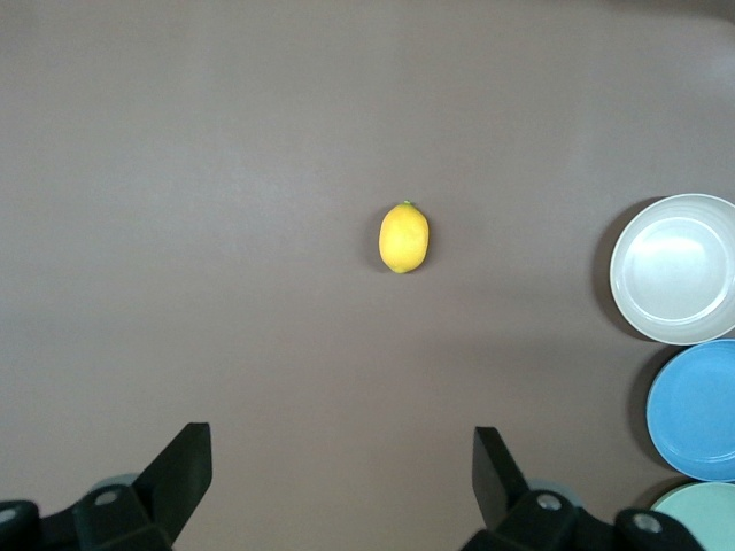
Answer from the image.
the lemon @ (404, 229) fingertip range - 0.411 m
